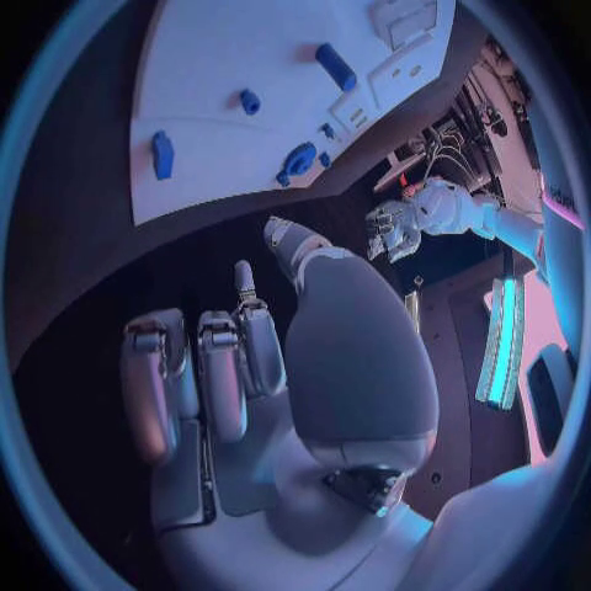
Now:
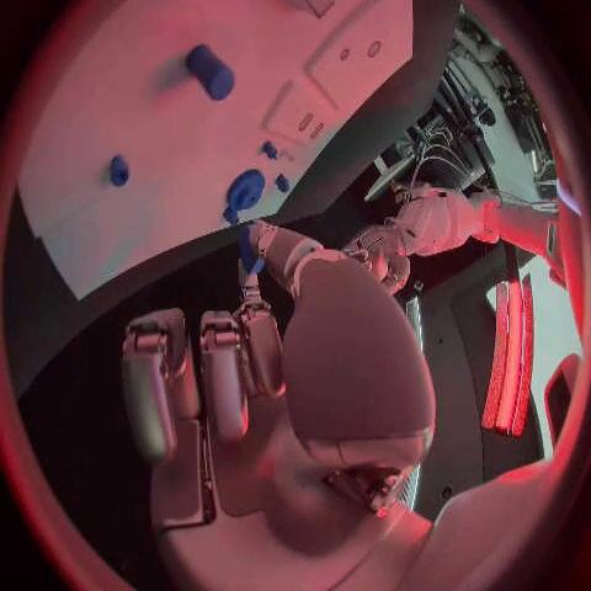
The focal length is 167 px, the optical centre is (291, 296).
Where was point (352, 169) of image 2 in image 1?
[373, 158]
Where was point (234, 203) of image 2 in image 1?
[290, 168]
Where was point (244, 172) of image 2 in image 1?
[304, 144]
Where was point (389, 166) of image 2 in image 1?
[401, 161]
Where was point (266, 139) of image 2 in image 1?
[326, 121]
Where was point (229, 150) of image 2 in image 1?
[303, 122]
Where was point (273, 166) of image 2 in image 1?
[324, 144]
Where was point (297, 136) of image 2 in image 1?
[347, 123]
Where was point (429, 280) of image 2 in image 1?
[429, 276]
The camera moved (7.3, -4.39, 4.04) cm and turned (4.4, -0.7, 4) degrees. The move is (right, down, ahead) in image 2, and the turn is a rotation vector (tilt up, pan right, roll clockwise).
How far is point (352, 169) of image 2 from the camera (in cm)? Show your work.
Match in image 1: (373, 158)
Lens distortion: too large to triangulate
Depth ≈ 47.9 cm
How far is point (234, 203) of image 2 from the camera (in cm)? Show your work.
Match in image 1: (290, 168)
Lens distortion: too large to triangulate
Depth ≈ 22.0 cm
